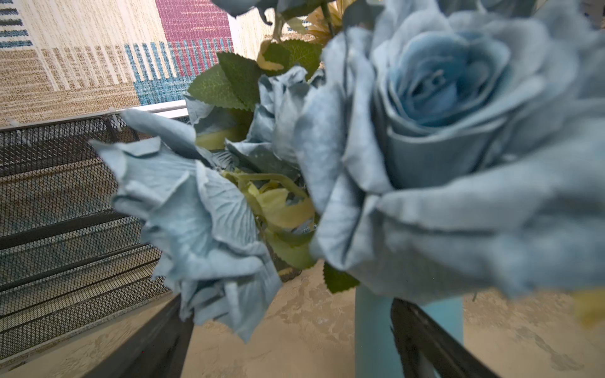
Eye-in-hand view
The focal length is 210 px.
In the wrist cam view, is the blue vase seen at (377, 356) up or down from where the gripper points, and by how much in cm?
Down 9.6 centimeters
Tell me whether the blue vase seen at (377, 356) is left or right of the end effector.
Right
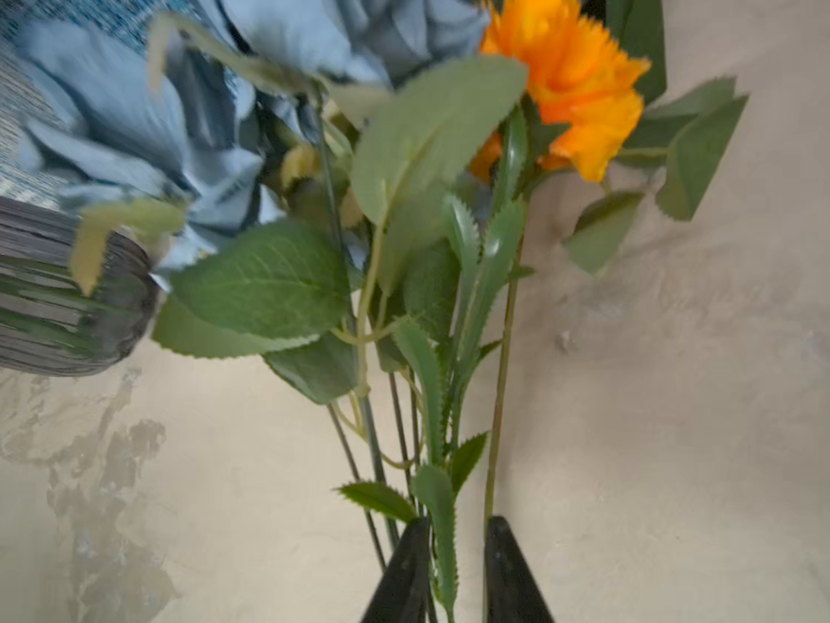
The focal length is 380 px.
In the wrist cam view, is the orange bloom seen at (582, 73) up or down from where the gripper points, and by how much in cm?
Up 10.3 centimeters
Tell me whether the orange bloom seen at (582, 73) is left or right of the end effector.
Right
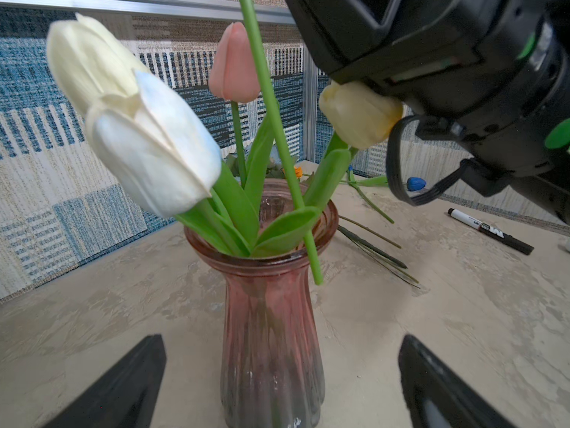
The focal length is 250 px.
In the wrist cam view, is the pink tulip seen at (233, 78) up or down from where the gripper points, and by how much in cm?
Up 8.1 centimeters
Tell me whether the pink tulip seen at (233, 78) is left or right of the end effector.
Left
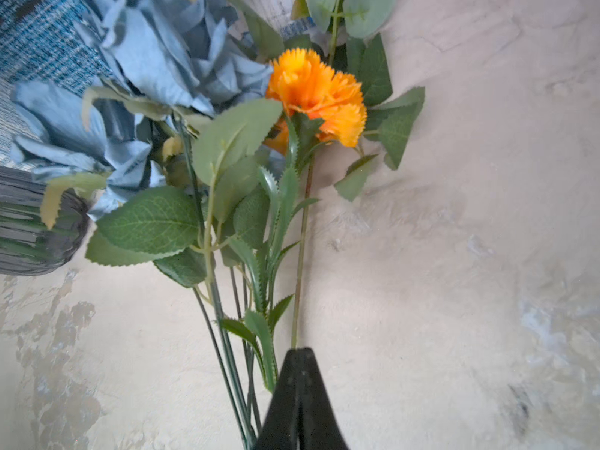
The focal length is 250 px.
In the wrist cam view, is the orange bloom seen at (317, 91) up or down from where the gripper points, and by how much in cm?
Up 8.6 centimeters
